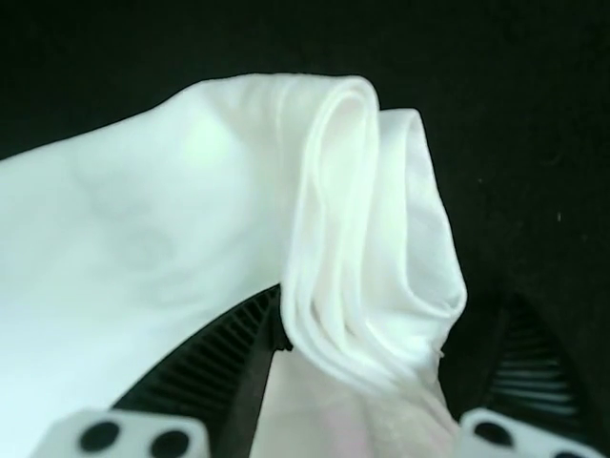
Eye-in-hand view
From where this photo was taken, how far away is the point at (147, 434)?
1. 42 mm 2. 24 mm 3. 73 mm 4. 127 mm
3
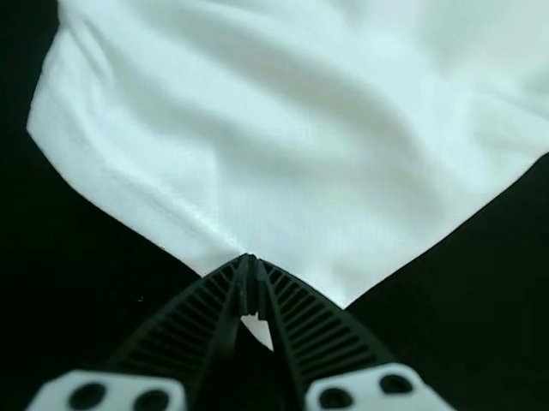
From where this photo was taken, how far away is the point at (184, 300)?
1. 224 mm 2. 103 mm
2
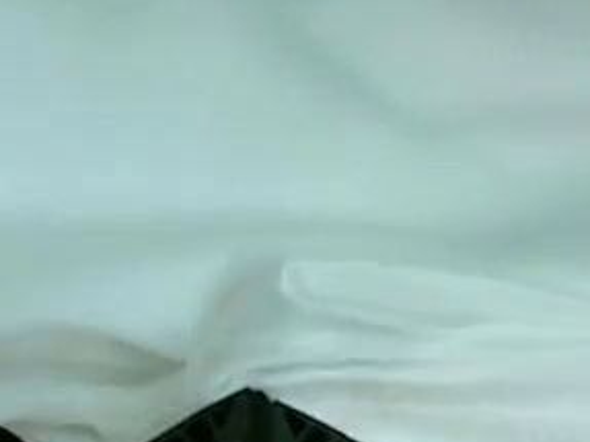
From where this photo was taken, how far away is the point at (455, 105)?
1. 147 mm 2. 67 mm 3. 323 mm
1
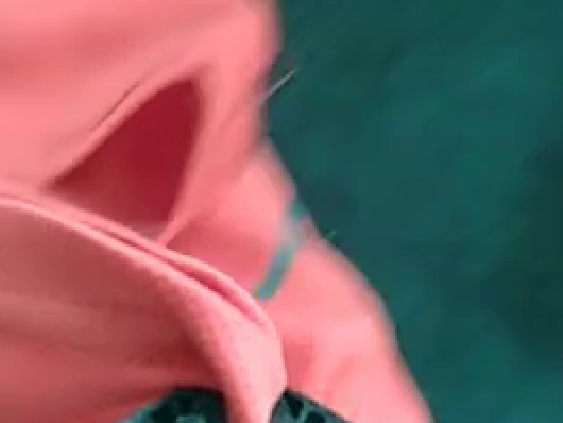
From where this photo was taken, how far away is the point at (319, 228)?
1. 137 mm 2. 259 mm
2
